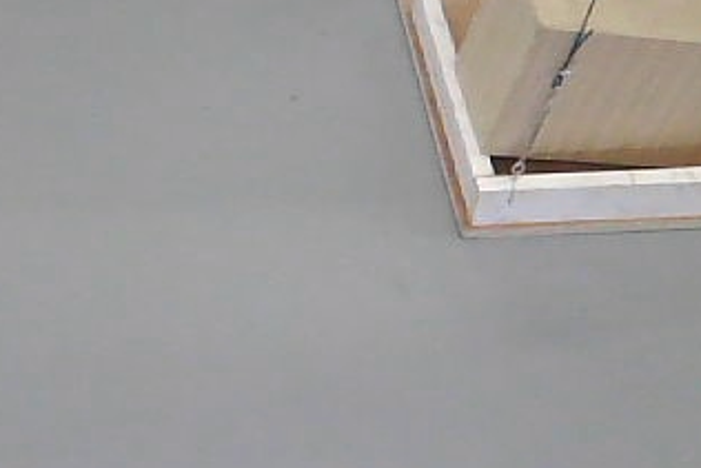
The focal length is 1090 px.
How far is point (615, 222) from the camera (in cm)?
168.9
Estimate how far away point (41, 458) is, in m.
1.45
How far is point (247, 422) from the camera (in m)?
1.49
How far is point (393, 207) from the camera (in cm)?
173.3
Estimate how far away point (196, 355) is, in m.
1.56
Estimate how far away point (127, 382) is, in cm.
153.2
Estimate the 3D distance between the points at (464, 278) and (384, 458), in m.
0.33
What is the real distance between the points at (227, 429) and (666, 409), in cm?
60.6
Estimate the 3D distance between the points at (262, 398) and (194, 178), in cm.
44.0
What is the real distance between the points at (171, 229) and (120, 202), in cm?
10.0
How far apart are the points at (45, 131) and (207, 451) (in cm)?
68.4
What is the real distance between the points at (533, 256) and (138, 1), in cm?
92.3
